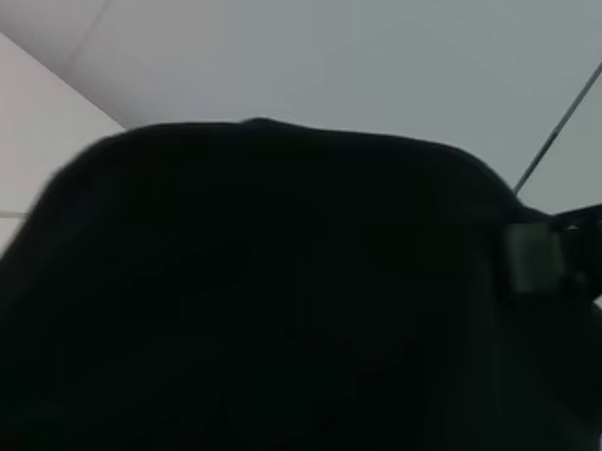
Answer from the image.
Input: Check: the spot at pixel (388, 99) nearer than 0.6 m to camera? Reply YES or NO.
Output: NO
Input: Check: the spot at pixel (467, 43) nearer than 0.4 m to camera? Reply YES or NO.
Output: NO
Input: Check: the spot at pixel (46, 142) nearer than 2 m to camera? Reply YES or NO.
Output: YES
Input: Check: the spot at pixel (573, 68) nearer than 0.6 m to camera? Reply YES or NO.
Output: NO
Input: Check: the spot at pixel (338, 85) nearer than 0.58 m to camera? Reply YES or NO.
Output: NO
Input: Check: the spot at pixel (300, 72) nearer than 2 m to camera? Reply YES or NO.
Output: YES
